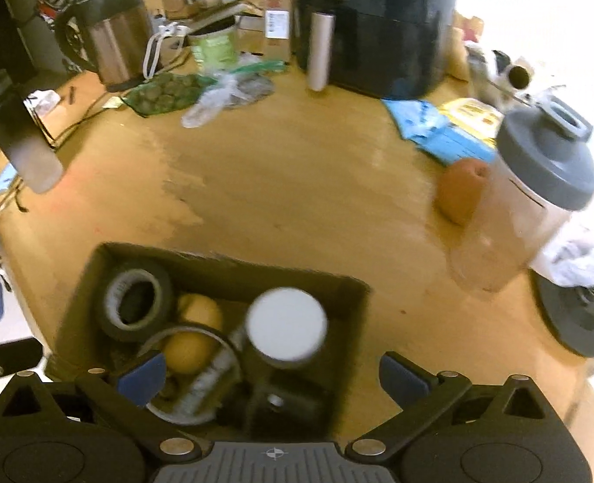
> Tell me the distance from the camera to pixel (510, 75). No need to be exact.
30 cm from the camera.
> For this image, determine the depth of pixel (326, 308). No need to be exact.
I'd estimate 27 cm.
> Give the depth of pixel (117, 325) relative to the camera. No need to be exact.
23 cm, roughly.
> How far from the camera would you say pixel (173, 29) is? No need to be exact.
The depth is 46 cm.
> What's the distance to pixel (233, 69) from the camera position? No need to be exact.
Estimated at 54 cm.
> Please tell me the depth of pixel (22, 320) as seen from the camera. No need to be exact.
That's 107 cm.
> Give me the depth of pixel (93, 127). No need to be exact.
I'd estimate 53 cm.
> Give me the direct distance from pixel (93, 127) to pixel (173, 29). No need to be exact.
Estimated: 24 cm.
